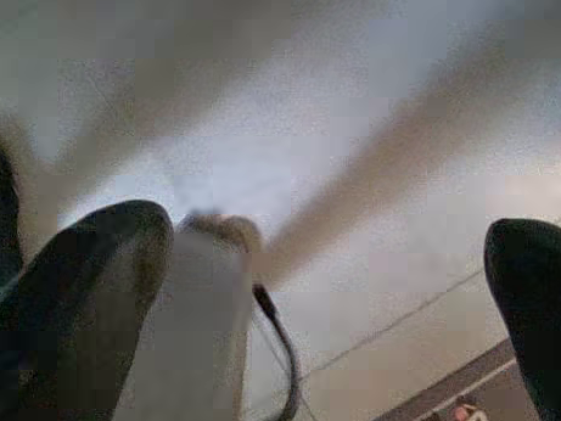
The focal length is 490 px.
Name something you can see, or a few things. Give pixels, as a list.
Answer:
- black cable (293, 379)
- pale leg (188, 353)

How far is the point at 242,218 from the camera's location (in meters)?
0.585

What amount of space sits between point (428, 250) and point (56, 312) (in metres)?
0.583

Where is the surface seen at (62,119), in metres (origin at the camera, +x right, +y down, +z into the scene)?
(-0.248, -0.104, 0.562)

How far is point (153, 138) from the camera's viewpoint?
22.46 inches

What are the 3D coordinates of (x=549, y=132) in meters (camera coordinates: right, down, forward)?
(0.337, -0.099, 0.606)

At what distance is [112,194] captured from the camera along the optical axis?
1.868ft

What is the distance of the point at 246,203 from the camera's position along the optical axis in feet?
1.916

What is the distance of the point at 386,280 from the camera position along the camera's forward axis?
60.7 centimetres

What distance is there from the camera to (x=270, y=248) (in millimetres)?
592

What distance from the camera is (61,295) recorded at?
64 mm

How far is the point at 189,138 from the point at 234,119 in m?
0.056

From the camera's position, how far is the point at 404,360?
0.616 meters

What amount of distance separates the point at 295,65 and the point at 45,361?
0.550m

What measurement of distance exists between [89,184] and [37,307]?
54.0 centimetres
